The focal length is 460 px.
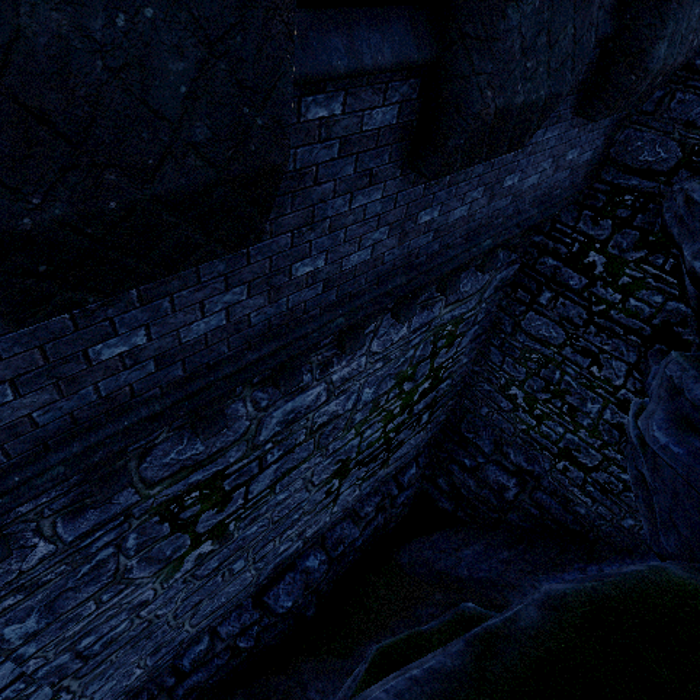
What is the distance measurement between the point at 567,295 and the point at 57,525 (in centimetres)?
831

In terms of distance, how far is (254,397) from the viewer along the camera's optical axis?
520 cm

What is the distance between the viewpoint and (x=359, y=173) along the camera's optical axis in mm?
3388

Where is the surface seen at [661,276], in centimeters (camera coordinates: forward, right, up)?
(732, 480, 116)

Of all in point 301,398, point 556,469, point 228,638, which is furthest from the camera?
point 556,469

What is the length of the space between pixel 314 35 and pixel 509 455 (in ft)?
34.6

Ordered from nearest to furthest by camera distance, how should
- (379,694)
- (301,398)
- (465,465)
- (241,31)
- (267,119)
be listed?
(241,31) < (267,119) < (379,694) < (301,398) < (465,465)

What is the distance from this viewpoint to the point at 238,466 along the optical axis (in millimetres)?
5936

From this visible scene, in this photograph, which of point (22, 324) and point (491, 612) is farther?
point (491, 612)

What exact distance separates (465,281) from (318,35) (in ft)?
18.0

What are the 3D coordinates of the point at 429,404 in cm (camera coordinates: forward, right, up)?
(1040, 172, -117)

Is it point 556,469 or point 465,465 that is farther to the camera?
point 465,465

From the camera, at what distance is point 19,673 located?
525 centimetres

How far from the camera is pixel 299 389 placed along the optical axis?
584 centimetres

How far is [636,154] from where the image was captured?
6.80m

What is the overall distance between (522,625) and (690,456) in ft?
7.15

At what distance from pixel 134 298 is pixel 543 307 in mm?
8068

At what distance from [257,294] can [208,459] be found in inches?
106

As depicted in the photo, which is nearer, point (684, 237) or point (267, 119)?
point (267, 119)

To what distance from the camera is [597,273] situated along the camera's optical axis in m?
8.00

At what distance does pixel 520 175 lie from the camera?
17.6 ft

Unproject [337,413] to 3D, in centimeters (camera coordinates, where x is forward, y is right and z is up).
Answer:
(712, -20, -94)

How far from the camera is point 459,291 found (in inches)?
300
